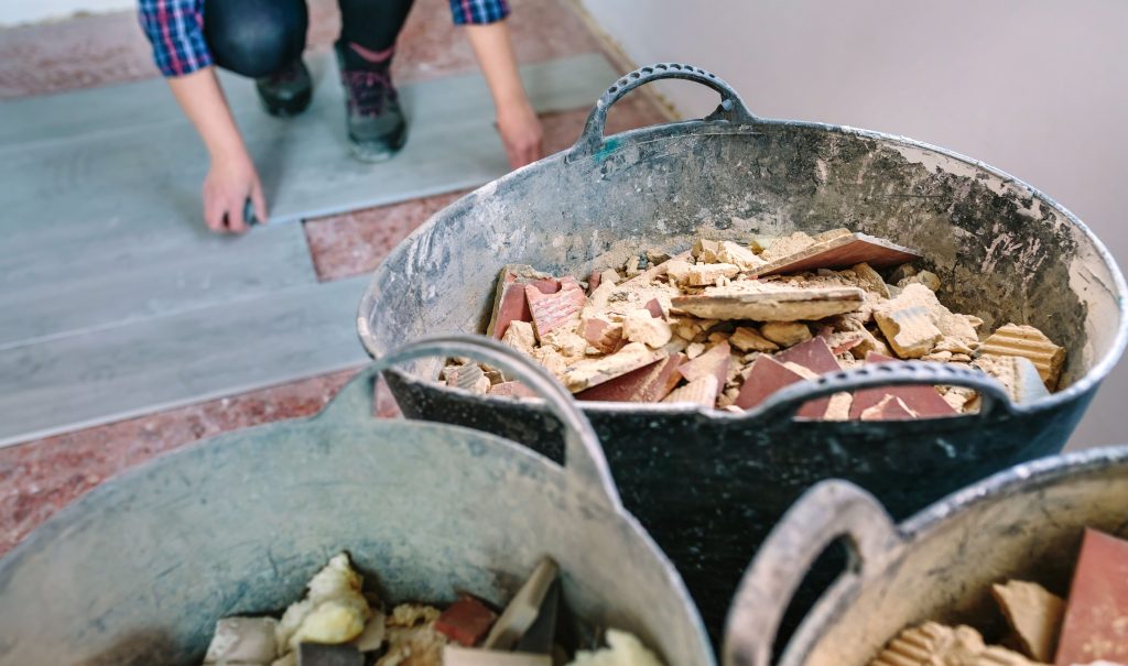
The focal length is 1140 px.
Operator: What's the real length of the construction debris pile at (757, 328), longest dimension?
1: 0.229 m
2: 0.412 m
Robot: 2
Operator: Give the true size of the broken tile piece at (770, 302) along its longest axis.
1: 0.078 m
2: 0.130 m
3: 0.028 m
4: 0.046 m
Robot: 2
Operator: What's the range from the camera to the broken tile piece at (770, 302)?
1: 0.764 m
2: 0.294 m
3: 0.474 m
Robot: 1
